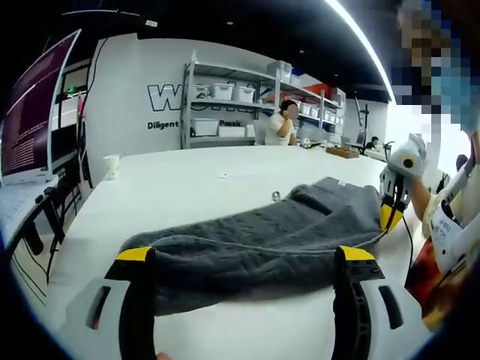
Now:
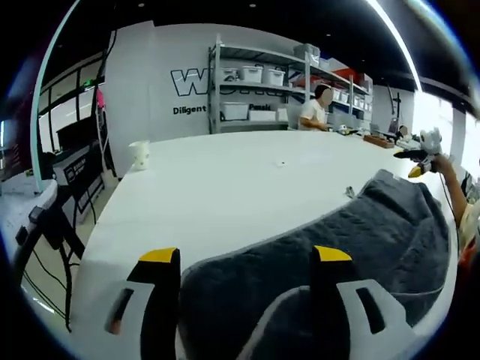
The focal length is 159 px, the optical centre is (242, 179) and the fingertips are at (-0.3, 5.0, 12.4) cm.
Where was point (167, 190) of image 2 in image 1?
[129, 194]
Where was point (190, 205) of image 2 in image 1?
[143, 203]
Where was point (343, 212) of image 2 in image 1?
[257, 211]
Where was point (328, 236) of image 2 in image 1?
[232, 227]
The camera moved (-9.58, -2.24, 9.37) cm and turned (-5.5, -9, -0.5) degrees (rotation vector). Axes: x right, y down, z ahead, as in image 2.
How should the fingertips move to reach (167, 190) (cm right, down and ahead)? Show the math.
Match in image 1: (129, 194)
Lens distortion: too large to triangulate
Estimated depth ≈ 32.0 cm
Right of the camera ≈ -16.4 cm
Down from the camera ≈ 2.5 cm
From the fingertips = (right, down, depth) − fingertips = (-16.4, 2.5, 32.0) − (-0.3, 5.0, 12.4) = (-16.1, -2.5, 19.6) cm
Would the fingertips close on that exact spot? no
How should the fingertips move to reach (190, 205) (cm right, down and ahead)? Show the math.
Match in image 1: (143, 203)
Lens distortion: too large to triangulate
Estimated depth ≈ 27.6 cm
Right of the camera ≈ -9.4 cm
Down from the camera ≈ 4.7 cm
From the fingertips = (right, down, depth) − fingertips = (-9.4, 4.7, 27.6) − (-0.3, 5.0, 12.4) = (-9.1, -0.3, 15.2) cm
Would the fingertips close on that exact spot? no
